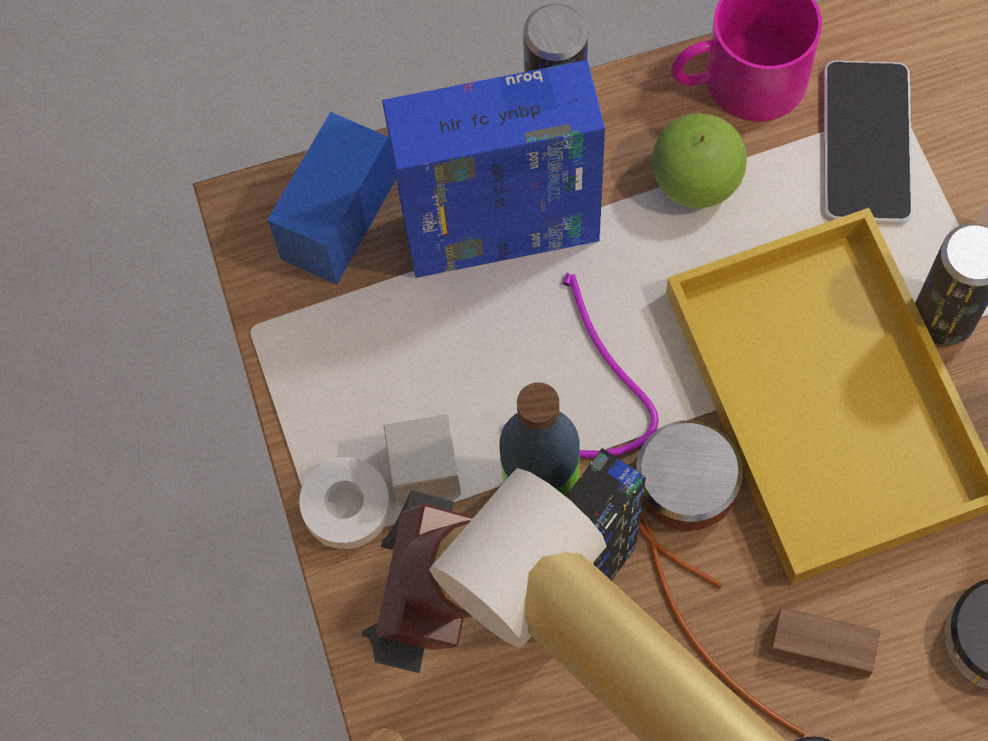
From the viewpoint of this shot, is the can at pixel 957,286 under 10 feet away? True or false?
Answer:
true
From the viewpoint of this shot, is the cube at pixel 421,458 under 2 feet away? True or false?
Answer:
false
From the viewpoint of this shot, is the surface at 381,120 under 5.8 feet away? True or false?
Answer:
false
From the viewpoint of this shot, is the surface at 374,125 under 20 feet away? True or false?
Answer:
true
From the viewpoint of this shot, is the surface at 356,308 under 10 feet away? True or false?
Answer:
true
